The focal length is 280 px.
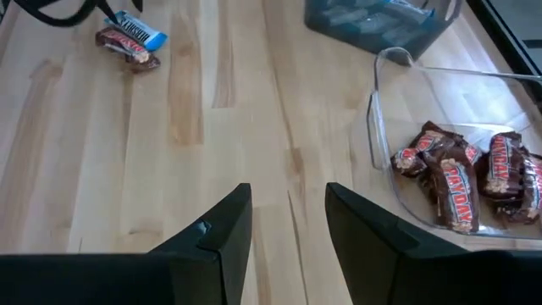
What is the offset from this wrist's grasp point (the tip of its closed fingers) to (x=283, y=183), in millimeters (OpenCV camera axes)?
(4, 17, 197)

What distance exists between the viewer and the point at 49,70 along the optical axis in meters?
0.352

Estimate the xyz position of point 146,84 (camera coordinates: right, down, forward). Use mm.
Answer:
(-159, -85, 352)

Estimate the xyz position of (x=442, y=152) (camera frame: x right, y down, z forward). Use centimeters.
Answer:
(18.5, 0.1, 29.4)

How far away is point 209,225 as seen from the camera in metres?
0.070

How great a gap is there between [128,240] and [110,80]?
207mm

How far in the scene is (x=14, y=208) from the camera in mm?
275

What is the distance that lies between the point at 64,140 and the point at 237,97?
0.205m

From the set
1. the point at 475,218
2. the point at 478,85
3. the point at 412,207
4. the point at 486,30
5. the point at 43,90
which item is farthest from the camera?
the point at 486,30

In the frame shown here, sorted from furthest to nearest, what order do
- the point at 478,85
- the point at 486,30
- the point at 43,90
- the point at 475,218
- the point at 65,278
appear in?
the point at 486,30, the point at 478,85, the point at 43,90, the point at 475,218, the point at 65,278

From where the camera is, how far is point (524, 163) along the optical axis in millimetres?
294

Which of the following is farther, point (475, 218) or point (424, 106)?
point (424, 106)

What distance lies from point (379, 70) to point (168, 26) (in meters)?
0.309

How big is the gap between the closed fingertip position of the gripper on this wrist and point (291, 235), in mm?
185

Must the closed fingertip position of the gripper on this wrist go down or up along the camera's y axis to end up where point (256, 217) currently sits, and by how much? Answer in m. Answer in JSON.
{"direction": "down", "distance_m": 0.050}

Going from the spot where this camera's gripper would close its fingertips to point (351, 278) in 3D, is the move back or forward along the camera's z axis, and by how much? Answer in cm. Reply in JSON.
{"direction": "back", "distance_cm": 2.5}

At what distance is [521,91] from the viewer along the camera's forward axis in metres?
0.386

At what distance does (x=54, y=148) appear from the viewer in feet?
1.004

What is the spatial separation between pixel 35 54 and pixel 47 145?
0.145 meters

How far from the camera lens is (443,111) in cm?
36.3

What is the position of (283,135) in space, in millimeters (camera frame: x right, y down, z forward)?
(16, -19, 332)

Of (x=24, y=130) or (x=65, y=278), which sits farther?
(x=24, y=130)

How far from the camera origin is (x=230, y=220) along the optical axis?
73 mm

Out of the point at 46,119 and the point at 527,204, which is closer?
the point at 527,204

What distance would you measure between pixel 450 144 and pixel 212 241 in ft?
1.066

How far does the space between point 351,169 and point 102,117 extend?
0.987ft

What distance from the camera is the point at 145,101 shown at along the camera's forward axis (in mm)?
341
